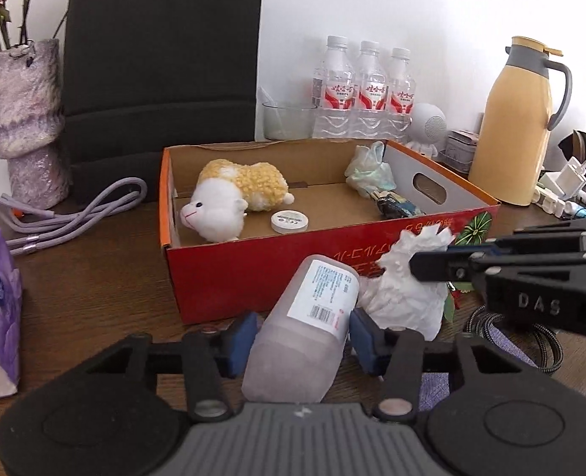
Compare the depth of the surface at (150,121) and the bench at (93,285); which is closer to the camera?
the bench at (93,285)
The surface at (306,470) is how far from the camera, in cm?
around 4.3cm
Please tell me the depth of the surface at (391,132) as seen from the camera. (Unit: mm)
around 523mm
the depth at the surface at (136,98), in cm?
around 32.5cm
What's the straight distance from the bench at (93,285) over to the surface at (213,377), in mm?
around 236mm
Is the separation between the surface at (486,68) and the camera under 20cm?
no
